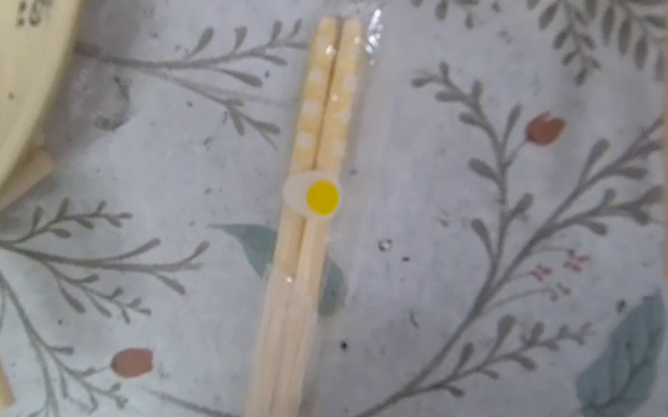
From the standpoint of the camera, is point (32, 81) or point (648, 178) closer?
point (32, 81)

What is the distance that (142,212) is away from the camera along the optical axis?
99 mm

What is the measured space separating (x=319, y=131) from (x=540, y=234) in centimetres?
4.3

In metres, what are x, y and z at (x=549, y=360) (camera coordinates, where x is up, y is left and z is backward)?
(-0.025, -0.038, -0.101)

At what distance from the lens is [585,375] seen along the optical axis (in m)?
0.10

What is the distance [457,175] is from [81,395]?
8.2cm

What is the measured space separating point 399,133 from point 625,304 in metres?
0.05

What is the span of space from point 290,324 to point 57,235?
0.160 feet

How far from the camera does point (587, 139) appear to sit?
102 mm

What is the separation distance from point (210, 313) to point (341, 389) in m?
0.03

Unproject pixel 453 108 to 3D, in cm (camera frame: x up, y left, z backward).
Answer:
(1.7, -2.1, -10.2)

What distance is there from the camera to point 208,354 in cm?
9.9

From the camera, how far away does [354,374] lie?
10.0 centimetres

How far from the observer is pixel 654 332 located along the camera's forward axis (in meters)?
0.10

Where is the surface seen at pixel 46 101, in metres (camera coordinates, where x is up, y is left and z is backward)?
(0.016, 0.047, -0.080)

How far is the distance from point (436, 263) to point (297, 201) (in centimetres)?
2.8

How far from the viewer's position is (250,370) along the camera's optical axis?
99 mm

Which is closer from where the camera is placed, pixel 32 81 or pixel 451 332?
pixel 32 81

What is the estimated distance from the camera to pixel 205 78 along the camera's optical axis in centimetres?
10.0

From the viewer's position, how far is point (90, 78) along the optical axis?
0.10 metres
